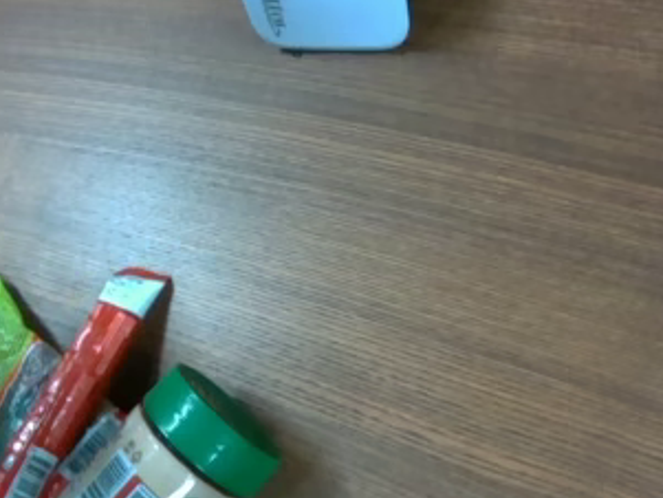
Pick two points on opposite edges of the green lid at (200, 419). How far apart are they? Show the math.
Real size ≈ 6.3 cm
Endpoints: (161, 380), (264, 483)
Apparent size = sqrt((264 - 161)^2 + (483 - 380)^2) = 146 px
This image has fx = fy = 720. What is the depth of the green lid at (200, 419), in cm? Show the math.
Depth = focal length * real size / apparent size = 720 * 6.3 / 146 = 31.1 cm
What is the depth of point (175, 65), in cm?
43.6
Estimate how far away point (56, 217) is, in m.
0.434
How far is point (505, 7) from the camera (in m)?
0.378
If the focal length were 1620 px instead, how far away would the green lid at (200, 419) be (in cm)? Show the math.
Depth = focal length * real size / apparent size = 1620 * 6.3 / 146 = 69.9 cm
